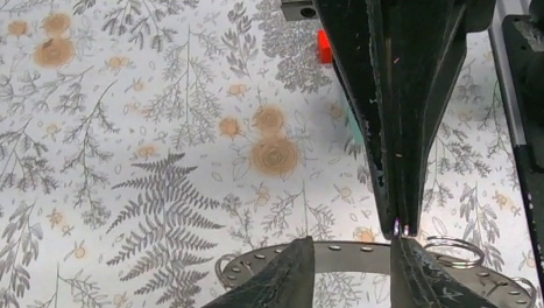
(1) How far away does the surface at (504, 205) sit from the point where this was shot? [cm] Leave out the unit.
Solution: 43.9
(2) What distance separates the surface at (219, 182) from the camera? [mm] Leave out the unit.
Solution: 478
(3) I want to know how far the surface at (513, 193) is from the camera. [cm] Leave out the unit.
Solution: 44.6
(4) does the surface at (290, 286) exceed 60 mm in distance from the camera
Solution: yes
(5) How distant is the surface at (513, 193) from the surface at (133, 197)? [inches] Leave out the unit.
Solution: 13.9
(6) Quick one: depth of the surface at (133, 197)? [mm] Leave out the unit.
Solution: 478
